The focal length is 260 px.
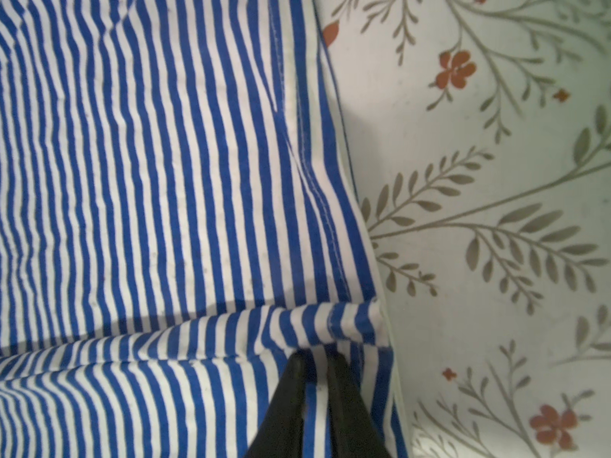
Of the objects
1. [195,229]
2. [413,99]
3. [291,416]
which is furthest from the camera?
[195,229]

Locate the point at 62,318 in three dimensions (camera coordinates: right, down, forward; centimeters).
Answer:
(-12.2, 4.2, 13.6)

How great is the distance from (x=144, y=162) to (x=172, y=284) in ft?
0.171

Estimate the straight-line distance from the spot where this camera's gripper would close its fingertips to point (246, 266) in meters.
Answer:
0.045

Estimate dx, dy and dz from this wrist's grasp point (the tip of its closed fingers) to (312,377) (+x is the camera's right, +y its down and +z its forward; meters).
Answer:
(-0.001, 0.003, 0.001)

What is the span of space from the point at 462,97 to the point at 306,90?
5.4cm

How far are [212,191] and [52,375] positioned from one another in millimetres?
121

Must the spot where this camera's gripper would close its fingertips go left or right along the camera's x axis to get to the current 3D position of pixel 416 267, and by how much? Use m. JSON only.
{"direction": "right", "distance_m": 0.036}

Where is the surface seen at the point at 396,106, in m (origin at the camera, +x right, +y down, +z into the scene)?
(0.033, -0.042, 0.090)

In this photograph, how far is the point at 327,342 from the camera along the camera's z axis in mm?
92

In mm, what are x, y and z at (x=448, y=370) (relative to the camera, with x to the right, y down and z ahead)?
(50, 46, 88)

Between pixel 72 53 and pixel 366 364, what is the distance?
0.182 metres

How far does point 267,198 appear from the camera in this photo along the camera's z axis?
0.336 ft

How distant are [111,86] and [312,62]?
94mm

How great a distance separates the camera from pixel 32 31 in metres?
0.129

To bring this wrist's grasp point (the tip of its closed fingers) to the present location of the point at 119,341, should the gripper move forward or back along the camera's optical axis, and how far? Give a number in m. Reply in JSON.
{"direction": "forward", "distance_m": 0.029}

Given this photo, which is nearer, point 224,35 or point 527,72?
point 527,72

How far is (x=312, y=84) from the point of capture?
9.4 centimetres

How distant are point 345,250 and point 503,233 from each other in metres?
0.052

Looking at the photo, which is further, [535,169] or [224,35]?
[224,35]

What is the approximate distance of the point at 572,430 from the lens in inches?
3.07

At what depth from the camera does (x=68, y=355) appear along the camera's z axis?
0.431 feet

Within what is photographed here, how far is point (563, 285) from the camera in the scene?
0.077 metres

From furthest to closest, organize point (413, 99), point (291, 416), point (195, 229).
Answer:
1. point (195, 229)
2. point (413, 99)
3. point (291, 416)

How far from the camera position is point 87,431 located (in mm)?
133

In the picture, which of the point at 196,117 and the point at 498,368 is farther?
the point at 196,117

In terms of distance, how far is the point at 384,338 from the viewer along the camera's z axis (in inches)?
3.47
